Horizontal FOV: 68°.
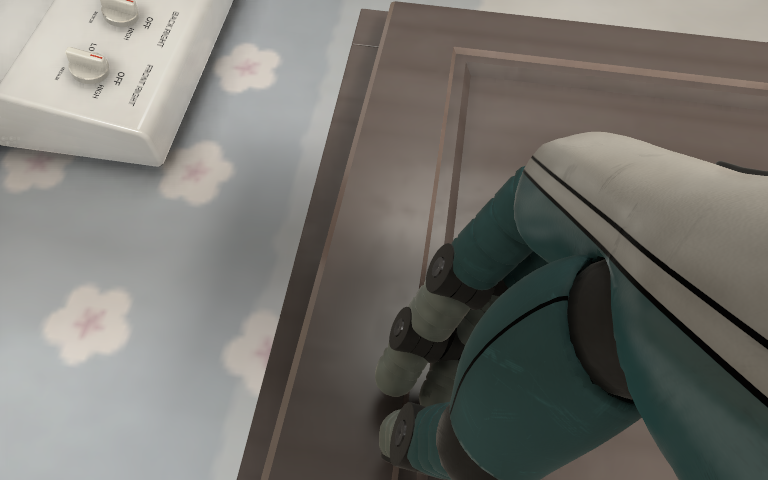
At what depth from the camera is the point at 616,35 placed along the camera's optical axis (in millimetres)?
329

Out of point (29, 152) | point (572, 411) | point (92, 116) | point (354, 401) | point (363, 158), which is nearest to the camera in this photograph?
point (572, 411)

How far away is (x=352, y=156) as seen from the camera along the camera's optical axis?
0.268 m

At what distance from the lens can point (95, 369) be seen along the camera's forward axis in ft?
1.842

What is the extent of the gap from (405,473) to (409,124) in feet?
0.539

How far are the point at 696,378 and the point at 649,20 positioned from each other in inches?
34.69

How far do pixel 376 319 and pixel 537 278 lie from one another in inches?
5.00

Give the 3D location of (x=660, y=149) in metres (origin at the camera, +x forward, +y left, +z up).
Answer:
(0.106, -0.052, 0.017)

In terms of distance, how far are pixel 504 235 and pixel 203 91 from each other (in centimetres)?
67.6

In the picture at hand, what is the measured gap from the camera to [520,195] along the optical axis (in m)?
0.128

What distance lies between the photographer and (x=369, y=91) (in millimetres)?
296

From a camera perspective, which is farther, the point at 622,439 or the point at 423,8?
the point at 423,8

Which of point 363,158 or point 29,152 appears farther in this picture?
point 29,152

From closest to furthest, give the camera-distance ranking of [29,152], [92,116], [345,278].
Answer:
[345,278] → [92,116] → [29,152]

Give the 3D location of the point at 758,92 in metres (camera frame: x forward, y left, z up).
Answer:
(0.306, -0.203, 0.080)

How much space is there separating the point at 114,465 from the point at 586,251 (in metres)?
0.549

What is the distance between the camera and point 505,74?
0.316 m

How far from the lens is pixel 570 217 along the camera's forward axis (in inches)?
4.02

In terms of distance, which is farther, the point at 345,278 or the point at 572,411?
the point at 345,278

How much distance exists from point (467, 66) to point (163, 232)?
0.444m

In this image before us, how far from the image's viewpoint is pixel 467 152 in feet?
0.926

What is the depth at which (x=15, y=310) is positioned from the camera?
591mm

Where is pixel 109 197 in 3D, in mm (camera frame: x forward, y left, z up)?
(659, 320, 50)
